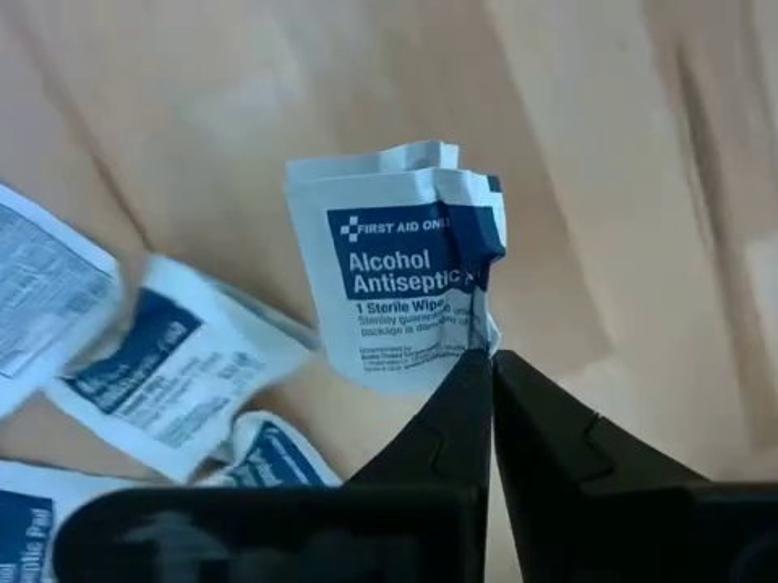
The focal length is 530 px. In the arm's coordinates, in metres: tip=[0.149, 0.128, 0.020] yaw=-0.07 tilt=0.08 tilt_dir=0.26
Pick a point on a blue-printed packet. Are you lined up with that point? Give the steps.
Blue-printed packet: at (401, 276)
Going straight down, the gripper lands at: (483, 315)
Gap right in the image ≈ -0.021 m
Gap up in the image ≈ 0.023 m
Image right, in the arm's axes = (cos(yaw), sin(yaw)) = (cos(-0.07), sin(-0.07)) = (0.998, -0.070)
Image up, in the arm's axes = (-sin(yaw), cos(yaw)) = (0.070, 0.998)
Move = gap right × image right + gap up × image up = -0.021 × (0.998, -0.070) + 0.023 × (0.070, 0.998) = (-0.019, 0.024) m
Goal = tip + move = (0.149, 0.128) + (-0.019, 0.024) = (0.130, 0.152) m
Distance to move = √((-0.019)² + 0.024²) = 0.031 m
Lined up (within 0.02 m)? 0.031 ≥ 0.02, so no
